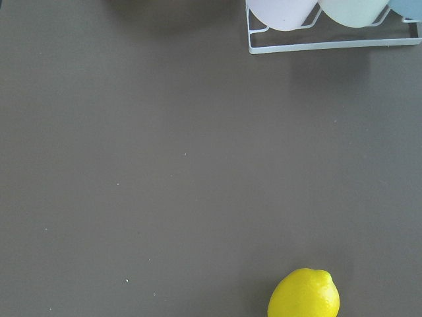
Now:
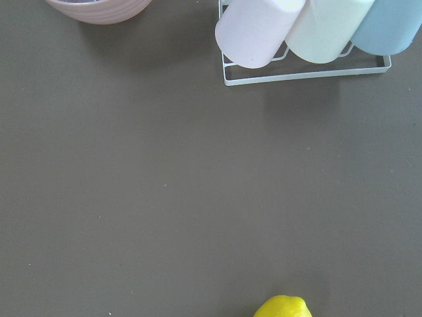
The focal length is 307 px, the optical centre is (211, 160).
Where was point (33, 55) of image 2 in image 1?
[51, 18]
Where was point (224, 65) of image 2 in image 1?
[249, 31]
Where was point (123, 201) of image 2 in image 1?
[142, 169]
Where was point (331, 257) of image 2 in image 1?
[356, 232]
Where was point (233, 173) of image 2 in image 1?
[256, 144]
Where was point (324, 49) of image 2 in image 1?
[362, 10]
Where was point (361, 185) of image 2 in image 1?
[388, 160]
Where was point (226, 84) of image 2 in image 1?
[251, 52]
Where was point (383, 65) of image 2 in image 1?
[416, 36]
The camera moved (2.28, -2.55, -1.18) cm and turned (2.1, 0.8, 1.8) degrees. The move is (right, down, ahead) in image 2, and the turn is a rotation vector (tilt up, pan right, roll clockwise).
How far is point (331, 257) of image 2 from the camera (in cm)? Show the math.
In image 1: (356, 232)
Lens distortion: small
Without the rotation = (356, 232) rotated by (-2.1, -0.8, -1.8) degrees = (354, 239)
Shift in x = 354 - 331 = 23 px
Pixels from centre = 354 - 211 = 143 px
Depth = (focal length * move right - pixels from centre * move ahead) / shift = (307 * 2.28 - 143 * (-1.18)) / 23 = (699.96 - (-168.74)) / 23 = 868.7 / 23 = 37.8 cm
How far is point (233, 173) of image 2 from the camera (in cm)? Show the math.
In image 1: (256, 144)
Lens distortion: small
Without the rotation = (256, 144) rotated by (-2.1, -0.8, -1.8) degrees = (251, 154)
Shift in y = 154 - 173 = -19 px
Pixels from centre = 154 - 160 = -6 px
Depth = (focal length * move down - pixels from centre * move ahead) / shift = (307 * (-2.55) - (-6) * (-1.18)) / (-19) = (-782.85 - 7.08) / (-19) = -789.93 / (-19) = 41.6 cm
